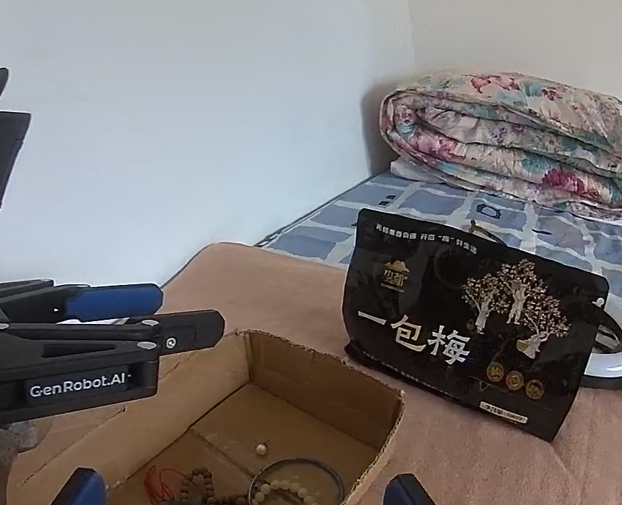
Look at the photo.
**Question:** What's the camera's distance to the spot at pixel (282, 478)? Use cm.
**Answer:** Approximately 28.1 cm.

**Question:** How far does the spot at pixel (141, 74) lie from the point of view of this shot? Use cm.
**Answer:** Approximately 49.4 cm.

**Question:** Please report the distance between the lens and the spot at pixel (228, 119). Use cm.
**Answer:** Approximately 65.4 cm.

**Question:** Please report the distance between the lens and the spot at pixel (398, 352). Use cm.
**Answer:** Approximately 37.9 cm.

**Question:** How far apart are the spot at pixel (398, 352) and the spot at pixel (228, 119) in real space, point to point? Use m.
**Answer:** Approximately 0.462 m.

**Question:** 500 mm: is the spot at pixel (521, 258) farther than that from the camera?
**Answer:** No.

